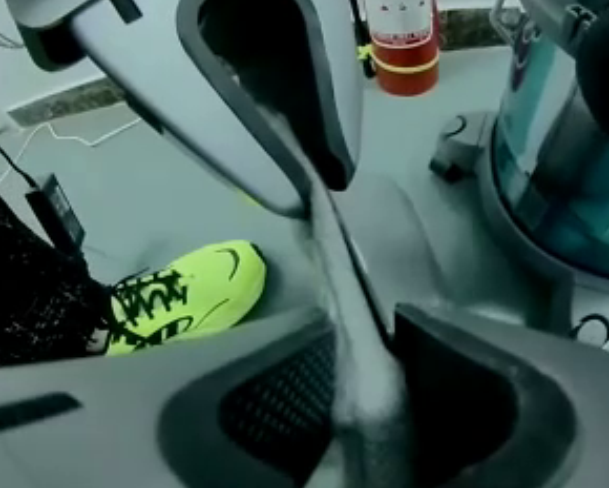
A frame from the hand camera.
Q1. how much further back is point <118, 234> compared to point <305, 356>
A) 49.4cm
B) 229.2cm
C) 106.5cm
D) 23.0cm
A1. A

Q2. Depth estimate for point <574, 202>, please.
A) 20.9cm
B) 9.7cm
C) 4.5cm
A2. A

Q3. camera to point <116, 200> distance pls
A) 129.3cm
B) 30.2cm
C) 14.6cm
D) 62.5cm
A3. D

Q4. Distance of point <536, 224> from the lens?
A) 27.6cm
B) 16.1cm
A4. A

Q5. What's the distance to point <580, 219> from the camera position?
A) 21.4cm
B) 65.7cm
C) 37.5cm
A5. A

